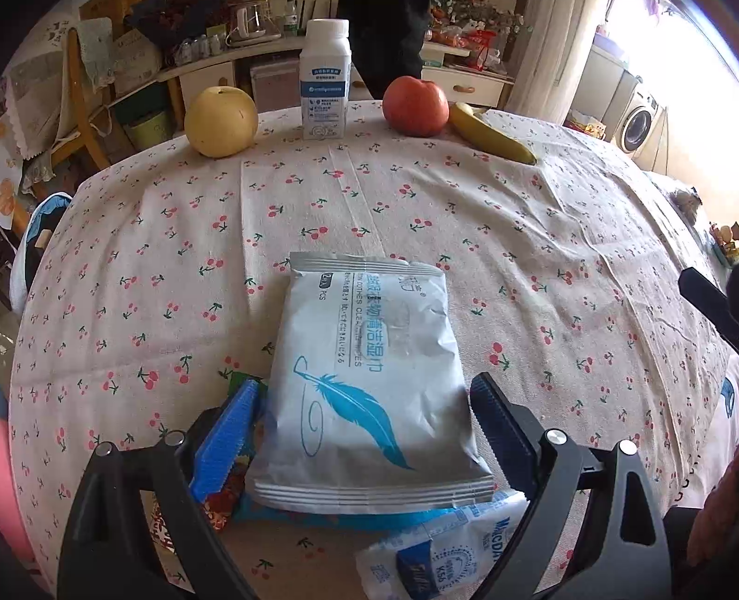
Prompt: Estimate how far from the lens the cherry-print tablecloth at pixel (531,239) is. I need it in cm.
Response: 20.4 centimetres

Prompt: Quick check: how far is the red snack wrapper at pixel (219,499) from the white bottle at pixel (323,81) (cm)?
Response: 32.0 centimetres

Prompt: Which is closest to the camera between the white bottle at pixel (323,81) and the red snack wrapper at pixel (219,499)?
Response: the red snack wrapper

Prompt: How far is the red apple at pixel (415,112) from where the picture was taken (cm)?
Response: 25.2 centimetres

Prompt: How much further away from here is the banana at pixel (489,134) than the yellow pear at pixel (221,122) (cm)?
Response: 5.9 centimetres

